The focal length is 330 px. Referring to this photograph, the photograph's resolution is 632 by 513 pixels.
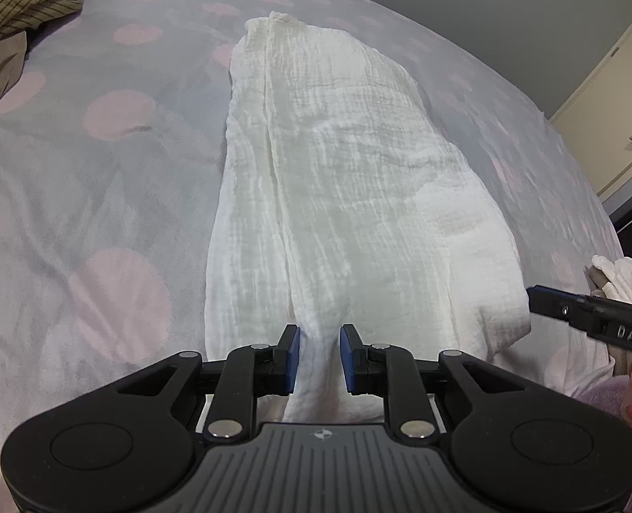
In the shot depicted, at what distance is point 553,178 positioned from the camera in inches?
22.14

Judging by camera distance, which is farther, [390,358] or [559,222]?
[559,222]

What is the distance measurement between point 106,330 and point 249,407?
0.444 ft

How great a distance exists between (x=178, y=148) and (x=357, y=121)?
14.6 cm

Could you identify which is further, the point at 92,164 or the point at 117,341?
the point at 92,164

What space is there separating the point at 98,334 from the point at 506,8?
2.14 metres

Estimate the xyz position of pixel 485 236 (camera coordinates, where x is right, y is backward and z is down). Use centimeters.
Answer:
(11.0, -19.3, -1.3)

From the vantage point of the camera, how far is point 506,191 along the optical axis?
40.6 cm

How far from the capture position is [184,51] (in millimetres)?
303

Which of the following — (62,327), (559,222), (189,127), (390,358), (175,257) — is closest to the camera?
(390,358)

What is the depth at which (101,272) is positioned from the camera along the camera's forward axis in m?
0.17

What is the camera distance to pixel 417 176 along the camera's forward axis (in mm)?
231

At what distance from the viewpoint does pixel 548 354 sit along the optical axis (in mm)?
268

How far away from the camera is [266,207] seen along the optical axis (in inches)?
7.68

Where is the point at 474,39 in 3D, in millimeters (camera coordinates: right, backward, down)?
(906, -1419, -1249)

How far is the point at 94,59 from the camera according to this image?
0.816 ft

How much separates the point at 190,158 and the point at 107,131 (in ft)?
0.27

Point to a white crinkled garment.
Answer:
(346, 181)
